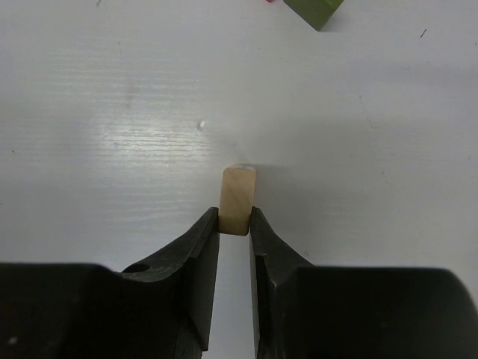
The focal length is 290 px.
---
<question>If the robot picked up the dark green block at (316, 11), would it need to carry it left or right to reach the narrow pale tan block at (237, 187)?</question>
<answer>left</answer>
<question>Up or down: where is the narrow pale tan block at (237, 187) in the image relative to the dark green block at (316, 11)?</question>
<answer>down</answer>
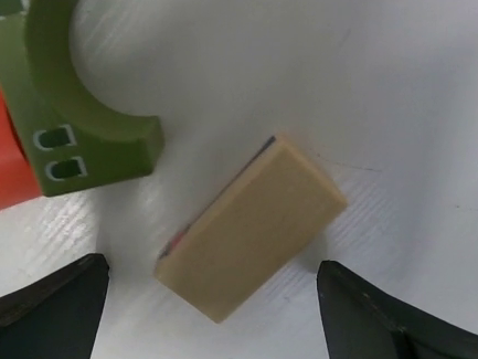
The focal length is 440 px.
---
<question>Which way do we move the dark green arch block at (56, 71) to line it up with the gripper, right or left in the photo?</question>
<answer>right</answer>
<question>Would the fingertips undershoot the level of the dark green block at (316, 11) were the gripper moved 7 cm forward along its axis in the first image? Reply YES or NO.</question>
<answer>YES</answer>
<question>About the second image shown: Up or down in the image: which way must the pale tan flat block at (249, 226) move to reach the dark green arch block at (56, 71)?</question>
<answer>up</answer>
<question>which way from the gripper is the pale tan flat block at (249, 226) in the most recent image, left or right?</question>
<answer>right</answer>
